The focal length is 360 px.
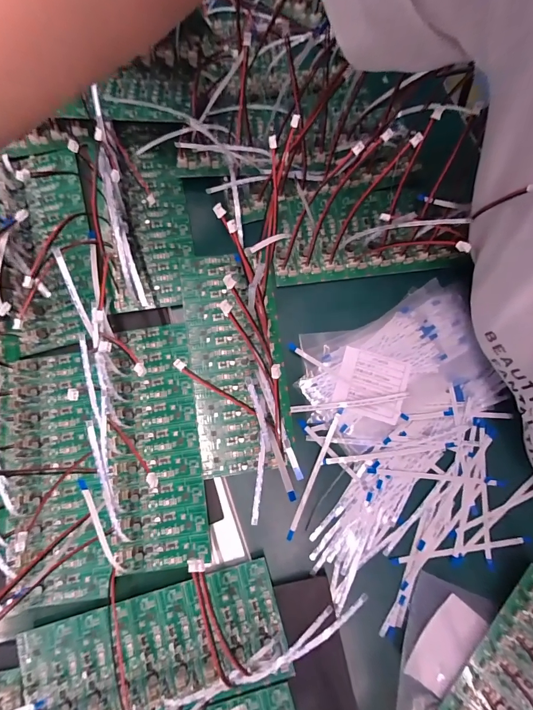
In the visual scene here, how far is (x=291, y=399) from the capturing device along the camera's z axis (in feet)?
1.03

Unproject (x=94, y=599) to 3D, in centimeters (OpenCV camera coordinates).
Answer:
(-13.5, 19.2, 27.9)

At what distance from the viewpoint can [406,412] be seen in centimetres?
30.6

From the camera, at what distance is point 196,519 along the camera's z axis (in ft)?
0.94

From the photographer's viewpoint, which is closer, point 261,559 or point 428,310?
point 261,559

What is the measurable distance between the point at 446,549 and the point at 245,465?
17.8cm

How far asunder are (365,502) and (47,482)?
26.6 cm

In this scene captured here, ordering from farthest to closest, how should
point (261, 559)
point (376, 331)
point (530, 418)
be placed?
point (376, 331)
point (261, 559)
point (530, 418)

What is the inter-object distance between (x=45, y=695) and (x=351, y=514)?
0.27m

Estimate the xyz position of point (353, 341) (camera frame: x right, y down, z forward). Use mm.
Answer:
(78, -12, 318)

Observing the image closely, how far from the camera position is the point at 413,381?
1.011 feet

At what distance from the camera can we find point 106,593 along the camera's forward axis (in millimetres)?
279

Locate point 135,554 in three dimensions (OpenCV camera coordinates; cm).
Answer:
(-10.4, 15.8, 28.2)

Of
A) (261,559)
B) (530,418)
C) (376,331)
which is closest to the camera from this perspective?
(530,418)

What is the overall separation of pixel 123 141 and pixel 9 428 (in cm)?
29.0

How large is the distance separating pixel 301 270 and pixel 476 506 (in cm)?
25.5

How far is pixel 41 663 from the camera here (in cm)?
27.1

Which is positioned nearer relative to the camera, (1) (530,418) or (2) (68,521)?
(1) (530,418)

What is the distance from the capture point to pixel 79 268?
0.33m

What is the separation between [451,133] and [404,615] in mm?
444

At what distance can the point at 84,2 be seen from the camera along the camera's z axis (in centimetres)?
18.4

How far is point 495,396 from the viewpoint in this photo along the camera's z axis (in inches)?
12.32
